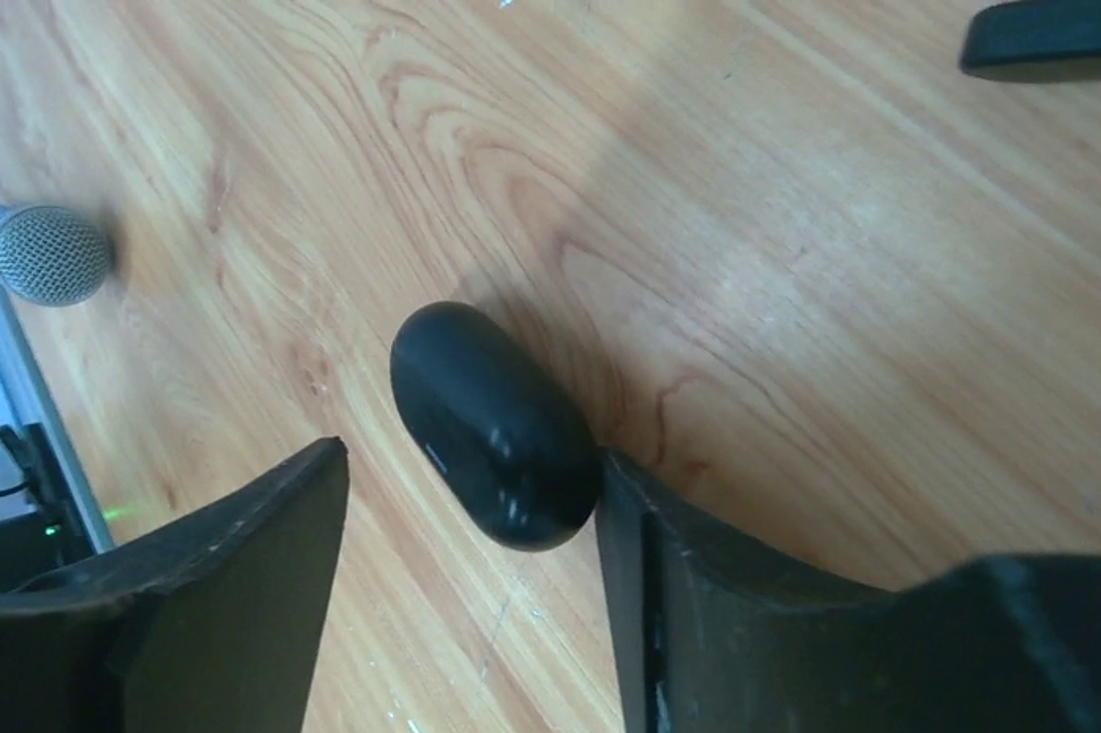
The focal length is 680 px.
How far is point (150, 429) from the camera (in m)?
0.359
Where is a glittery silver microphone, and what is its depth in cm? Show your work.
Position in the image: (43, 251)
Opposite edges: (26, 298), (32, 205)
Size in pixels = √((32 − 26)² + (298 − 205)²) = 93 px
True size ≈ 4.5 cm
Depth = focal length × true size / size in pixels = 680 × 4.5 / 93 = 32.9 cm
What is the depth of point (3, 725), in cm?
5.1
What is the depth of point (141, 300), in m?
0.340
